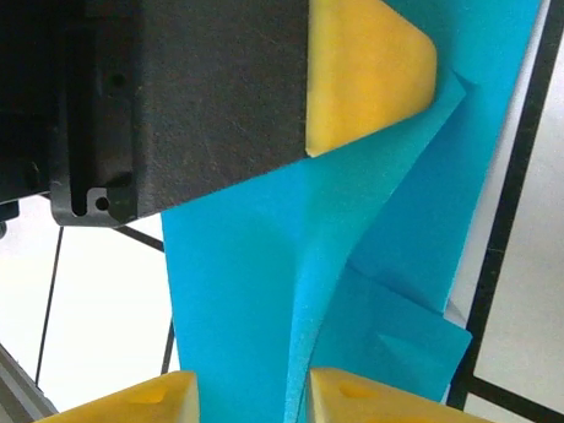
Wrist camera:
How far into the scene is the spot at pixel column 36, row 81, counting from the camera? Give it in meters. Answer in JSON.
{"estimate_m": 0.087}
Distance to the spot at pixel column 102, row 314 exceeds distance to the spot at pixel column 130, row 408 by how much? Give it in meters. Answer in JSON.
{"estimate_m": 0.136}
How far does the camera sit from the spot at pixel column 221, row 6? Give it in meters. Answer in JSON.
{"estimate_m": 0.086}
